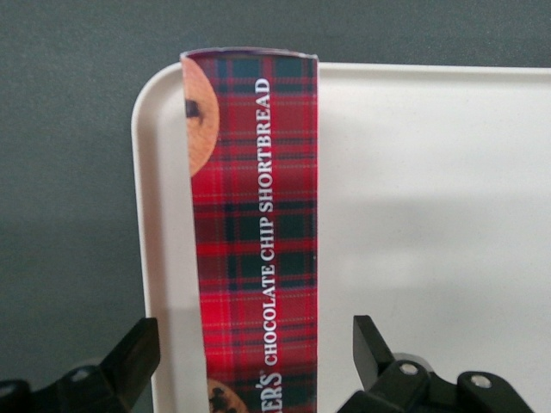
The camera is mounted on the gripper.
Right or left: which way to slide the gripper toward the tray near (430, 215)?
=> right
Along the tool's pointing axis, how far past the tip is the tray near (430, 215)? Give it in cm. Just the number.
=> 3.9
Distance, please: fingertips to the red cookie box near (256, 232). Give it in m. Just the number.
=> 0.064
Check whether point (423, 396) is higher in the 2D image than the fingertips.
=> no
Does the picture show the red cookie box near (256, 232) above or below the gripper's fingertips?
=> above
